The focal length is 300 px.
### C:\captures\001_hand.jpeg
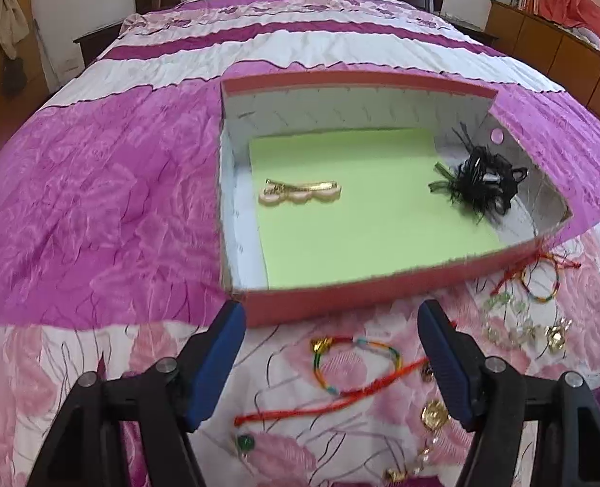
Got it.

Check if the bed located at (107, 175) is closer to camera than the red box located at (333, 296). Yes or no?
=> no
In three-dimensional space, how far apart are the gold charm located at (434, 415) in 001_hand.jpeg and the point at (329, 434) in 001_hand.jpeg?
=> 6.3 cm
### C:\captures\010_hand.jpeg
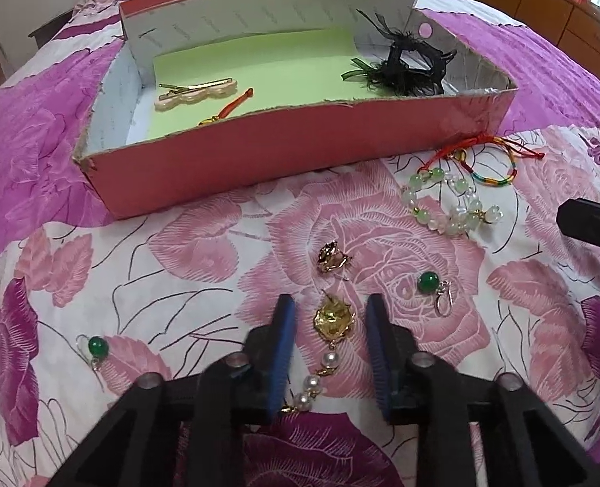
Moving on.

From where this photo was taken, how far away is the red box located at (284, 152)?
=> 13.8 cm
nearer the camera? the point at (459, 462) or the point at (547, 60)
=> the point at (459, 462)
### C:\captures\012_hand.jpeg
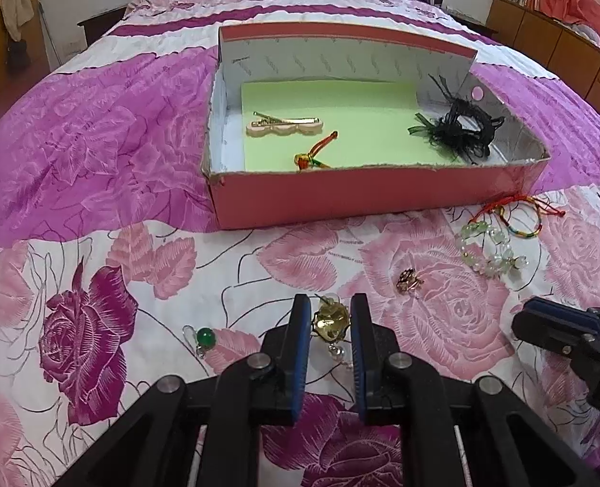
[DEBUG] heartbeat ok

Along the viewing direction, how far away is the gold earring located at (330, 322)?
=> 12.3 cm
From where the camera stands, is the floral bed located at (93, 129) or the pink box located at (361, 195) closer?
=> the pink box
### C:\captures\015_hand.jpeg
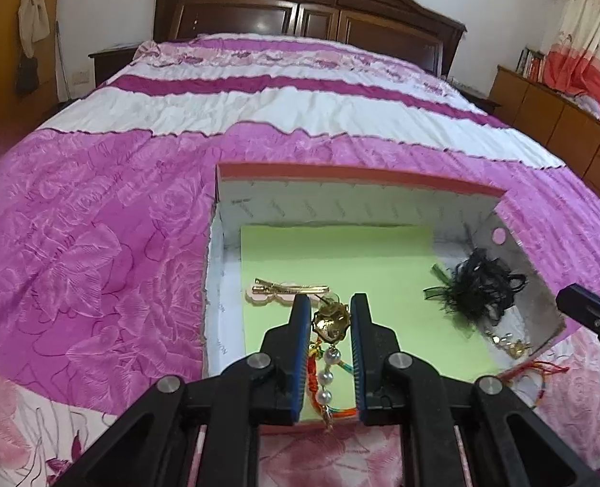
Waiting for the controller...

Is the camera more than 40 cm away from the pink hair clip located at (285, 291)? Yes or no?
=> no
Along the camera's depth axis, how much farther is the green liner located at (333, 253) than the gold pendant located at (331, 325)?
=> 13.9 cm
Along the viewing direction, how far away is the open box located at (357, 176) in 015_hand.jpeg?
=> 22.0 cm
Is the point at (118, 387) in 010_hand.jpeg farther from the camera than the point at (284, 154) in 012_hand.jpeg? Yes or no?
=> no
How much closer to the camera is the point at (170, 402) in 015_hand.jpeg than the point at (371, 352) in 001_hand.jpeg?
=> 10.2 cm
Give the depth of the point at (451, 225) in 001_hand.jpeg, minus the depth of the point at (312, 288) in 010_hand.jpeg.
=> 9.8 cm
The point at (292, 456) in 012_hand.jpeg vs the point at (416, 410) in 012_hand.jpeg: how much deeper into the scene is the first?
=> 4.9 cm
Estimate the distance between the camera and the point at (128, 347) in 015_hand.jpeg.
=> 17.4 cm
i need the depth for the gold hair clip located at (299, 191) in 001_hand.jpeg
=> 23.3 cm
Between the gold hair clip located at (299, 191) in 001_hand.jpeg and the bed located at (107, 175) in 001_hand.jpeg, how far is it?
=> 18.9 cm
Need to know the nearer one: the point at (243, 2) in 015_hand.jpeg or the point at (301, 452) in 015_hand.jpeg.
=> the point at (301, 452) in 015_hand.jpeg
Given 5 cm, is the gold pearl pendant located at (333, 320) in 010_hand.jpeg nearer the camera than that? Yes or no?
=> no
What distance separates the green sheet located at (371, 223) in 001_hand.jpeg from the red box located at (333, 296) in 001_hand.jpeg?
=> 9.2 cm
